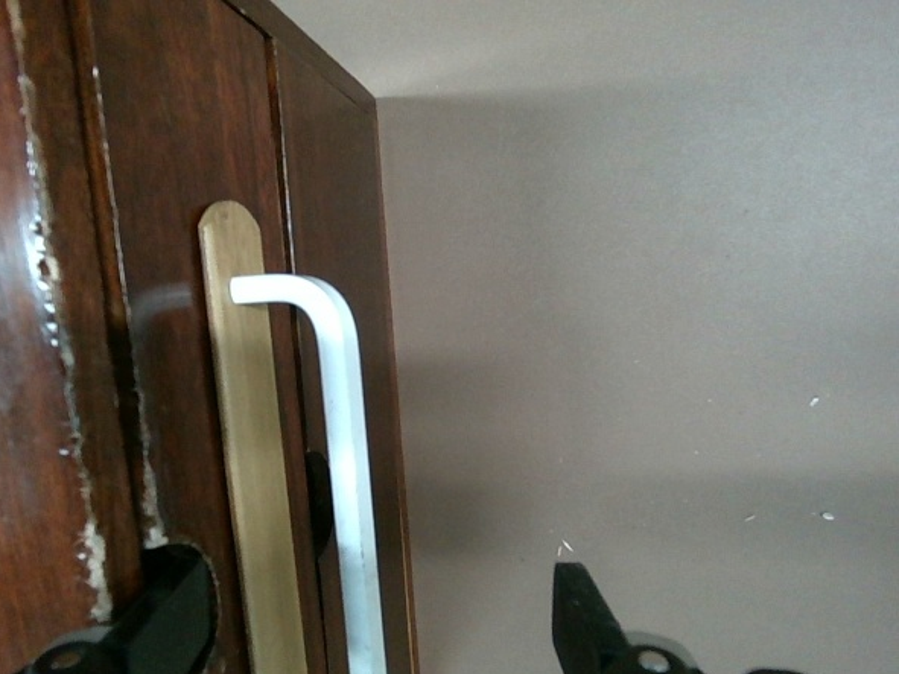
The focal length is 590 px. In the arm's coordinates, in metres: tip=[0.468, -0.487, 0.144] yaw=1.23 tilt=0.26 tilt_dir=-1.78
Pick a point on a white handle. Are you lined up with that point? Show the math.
White handle: at (352, 501)
Spot straight below the gripper: (380, 594)
Gap right in the image ≈ -0.006 m
Gap up in the image ≈ 0.028 m
Image right, in the arm's axes = (cos(yaw), sin(yaw)) = (cos(1.23), sin(1.23)) = (0.334, 0.942)
Image up, in the arm's axes = (-sin(yaw), cos(yaw)) = (-0.942, 0.334)
Move = gap right × image right + gap up × image up = -0.006 × (0.334, 0.942) + 0.028 × (-0.942, 0.334) = (-0.028, 0.004) m
Goal = tip + move = (0.468, -0.487) + (-0.028, 0.004) = (0.440, -0.483) m
Distance to move = √((-0.028)² + 0.004²) = 0.028 m
Lined up (within 0.02 m)? 0.028 ≥ 0.02, so no
